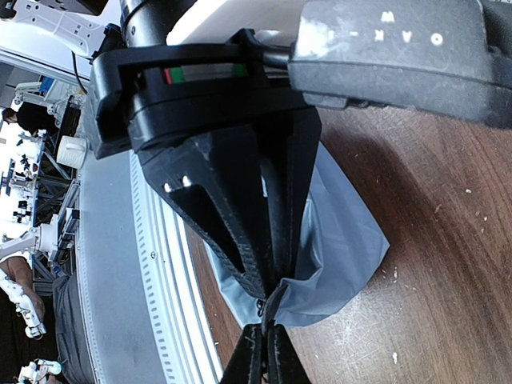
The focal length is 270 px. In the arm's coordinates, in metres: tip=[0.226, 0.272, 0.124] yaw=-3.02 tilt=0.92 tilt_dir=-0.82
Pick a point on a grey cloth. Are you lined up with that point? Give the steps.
Grey cloth: at (344, 243)
Going straight down, the gripper lands at: (325, 313)
Offset right in the image ≈ 0.007 m
Offset up in the image ≈ 0.037 m
Image right, in the arm's axes = (cos(yaw), sin(yaw)) = (cos(-3.02), sin(-3.02)) = (-0.993, -0.121)
Image up, in the arm's axes = (-sin(yaw), cos(yaw)) = (0.121, -0.993)
Move = offset right · image right + offset up · image up = 0.007 · (-0.993, -0.121) + 0.037 · (0.121, -0.993) = (-0.002, -0.038) m
Goal = tip + move = (0.226, 0.272) + (-0.002, -0.038) = (0.224, 0.234) m
Length of the move = √((-0.002)² + (-0.038)²) = 0.038 m
Lined up (within 0.02 m)? 0.038 ≥ 0.02, so no
